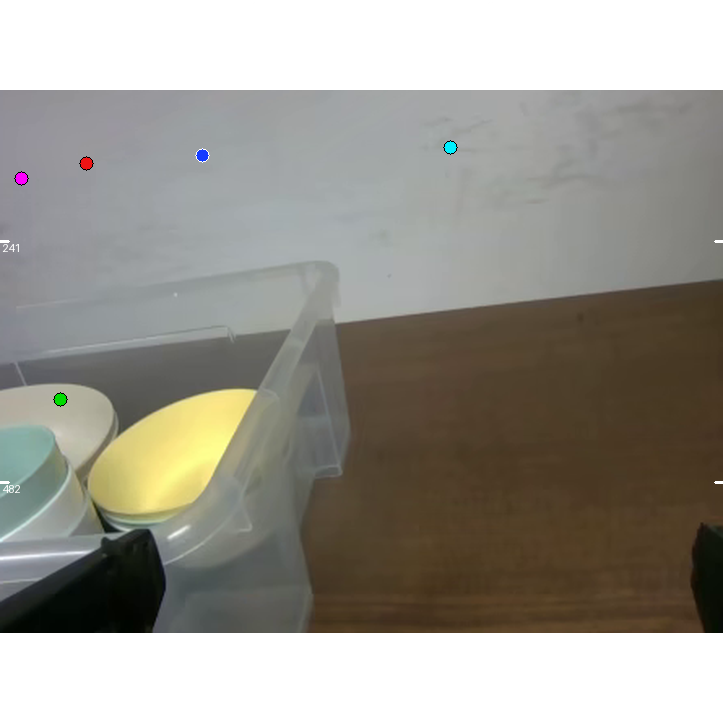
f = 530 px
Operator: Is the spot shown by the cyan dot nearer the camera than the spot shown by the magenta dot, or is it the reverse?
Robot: The spot shown by the cyan dot.
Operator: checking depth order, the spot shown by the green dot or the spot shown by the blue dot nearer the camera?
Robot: The spot shown by the green dot.
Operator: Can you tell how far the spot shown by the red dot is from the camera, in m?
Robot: Roughly 0.615 m.
